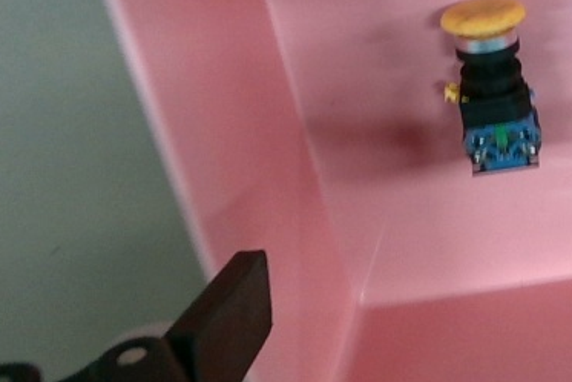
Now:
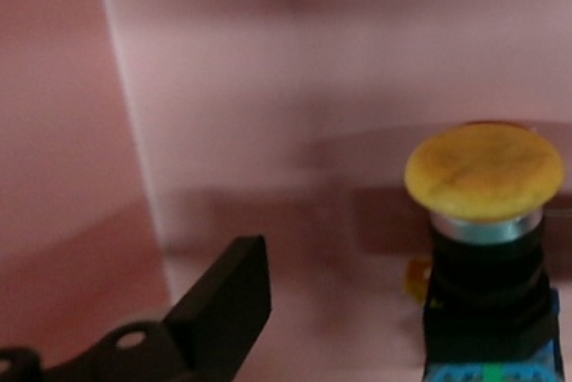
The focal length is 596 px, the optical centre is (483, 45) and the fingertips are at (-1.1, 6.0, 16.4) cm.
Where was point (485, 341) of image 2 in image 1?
[494, 116]
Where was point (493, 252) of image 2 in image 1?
[493, 56]
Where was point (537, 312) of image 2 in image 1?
[521, 94]
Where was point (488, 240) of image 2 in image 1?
[490, 50]
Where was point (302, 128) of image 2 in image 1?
[379, 18]
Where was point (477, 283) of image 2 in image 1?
[486, 82]
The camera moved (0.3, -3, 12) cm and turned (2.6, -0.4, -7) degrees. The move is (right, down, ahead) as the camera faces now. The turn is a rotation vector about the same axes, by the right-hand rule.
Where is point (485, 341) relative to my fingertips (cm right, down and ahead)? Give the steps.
In image 1: (494, 116)
Lens distortion: small
With the camera's turn undone = (494, 116) rotated by (-2.6, 0.4, 7) degrees = (488, 145)
Disparity in y = 145 - 341 = -196 px
Pixels from centre = 145 - 45 = 100 px
Depth = (focal length × move down - pixels from centre × move ahead) / disparity = (596 × (-3) - 100 × 12) / (-196) = (-1788 - 1200) / (-196) = -2988 / (-196) = 15.2 cm
Right of the camera = (x - centre x) × depth / focal length = (485 - 483) × 15.2 / 596 = 0.1 cm
Down from the camera = (y - centre y) × depth / focal length = (341 - 45) × 15.2 / 596 = 7.5 cm
Offset = (right, down, depth) - fingertips = (0.1, 7.5, 15.2) - (-1.1, 6.0, 16.4) = (1.2, 1.5, -1.2) cm
If I closed now, would that point be between the fingertips? maybe
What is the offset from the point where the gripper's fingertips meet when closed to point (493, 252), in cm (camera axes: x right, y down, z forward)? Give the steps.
In image 1: (493, 56)
Lens distortion: small
With the camera's turn undone = (493, 56) rotated by (-2.6, 0.4, 7) degrees = (494, 84)
Disparity in y = 84 - 252 = -168 px
Pixels from centre = 84 - 45 = 39 px
Depth = (focal length × move down - pixels from centre × move ahead) / disparity = (596 × (-3) - 39 × 12) / (-168) = (-1788 - 468) / (-168) = -2256 / (-168) = 13.4 cm
Right of the camera = (x - centre x) × depth / focal length = (493 - 483) × 13.4 / 596 = 0.2 cm
Down from the camera = (y - centre y) × depth / focal length = (252 - 45) × 13.4 / 596 = 4.7 cm
Offset = (right, down, depth) - fingertips = (0.2, 4.7, 13.4) - (-1.1, 6.0, 16.4) = (1.3, -1.3, -3.0) cm
If I closed now, would that point be between the fingertips? maybe
